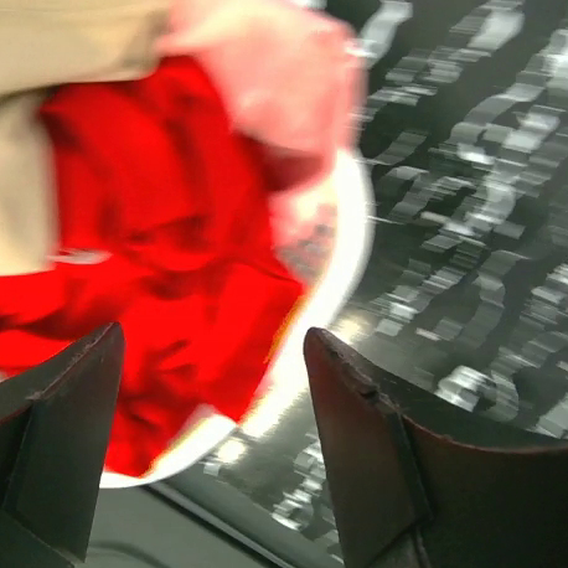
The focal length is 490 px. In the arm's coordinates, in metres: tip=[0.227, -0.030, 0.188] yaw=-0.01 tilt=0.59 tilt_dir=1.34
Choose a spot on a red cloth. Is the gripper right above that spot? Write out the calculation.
Red cloth: at (161, 187)
Spot straight below the gripper: (191, 271)
Error right in the image: about -0.012 m
Error up in the image: about 0.039 m
Image right, in the arm's axes = (cos(yaw), sin(yaw)) = (cos(-0.01), sin(-0.01)) = (1.000, -0.010)
Image up, in the arm's axes = (-sin(yaw), cos(yaw)) = (0.010, 1.000)
Move = error right * image right + error up * image up = -0.012 * (1.000, -0.010) + 0.039 * (0.010, 1.000) = (-0.012, 0.039) m
Target = tip + move = (0.227, -0.030) + (-0.012, 0.039) = (0.215, 0.009) m
Distance to move = sqrt((-0.012)^2 + 0.039^2) = 0.041 m
Lined up (within 0.02 m)? 0.041 >= 0.02, so no
